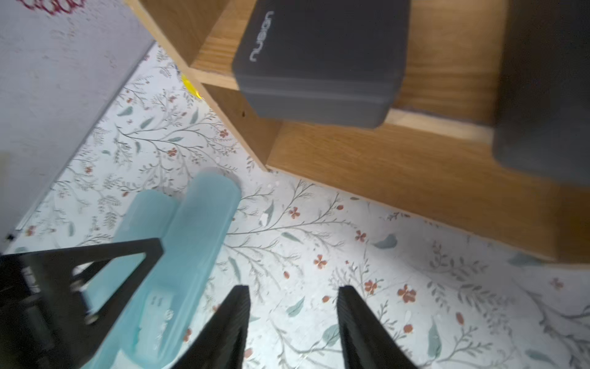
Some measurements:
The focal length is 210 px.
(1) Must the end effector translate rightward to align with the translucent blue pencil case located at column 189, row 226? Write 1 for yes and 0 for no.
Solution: 0
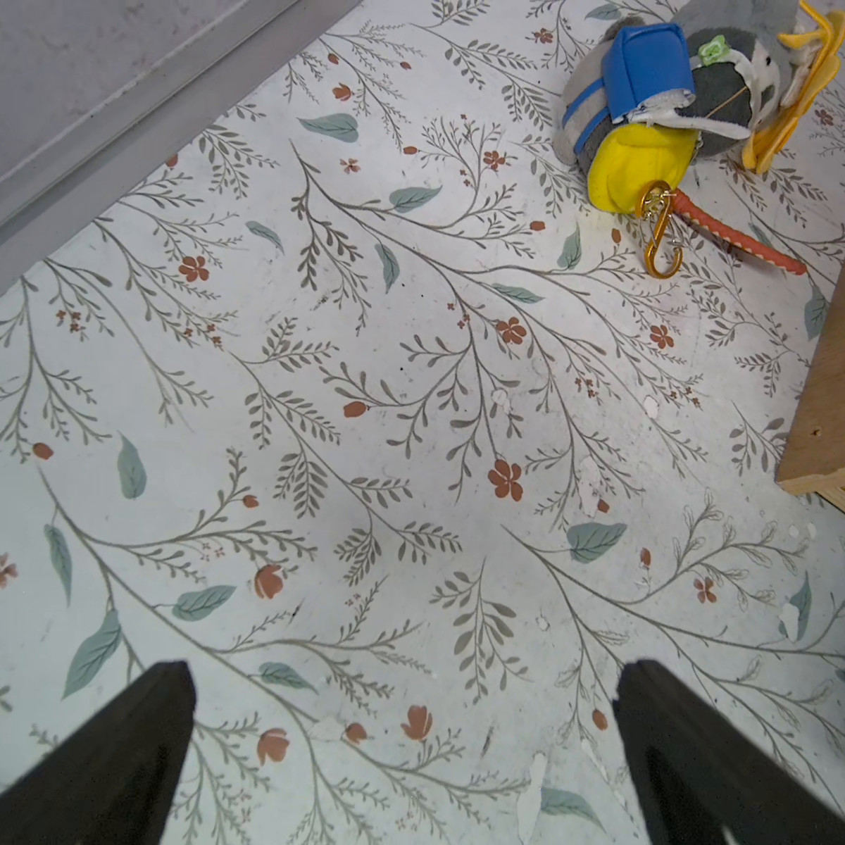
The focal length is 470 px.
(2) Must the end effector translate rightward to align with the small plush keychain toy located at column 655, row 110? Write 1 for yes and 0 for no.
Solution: 1
